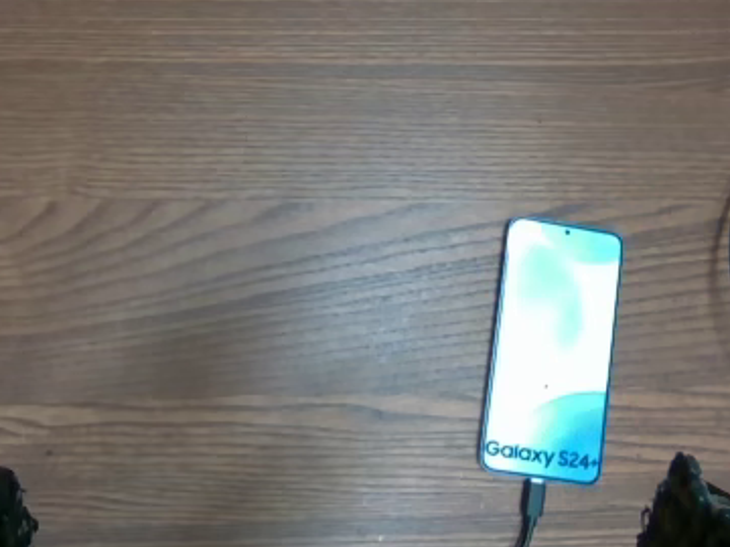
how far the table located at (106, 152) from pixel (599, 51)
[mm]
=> 330
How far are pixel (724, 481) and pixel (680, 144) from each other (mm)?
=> 220
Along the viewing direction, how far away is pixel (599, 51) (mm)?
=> 448
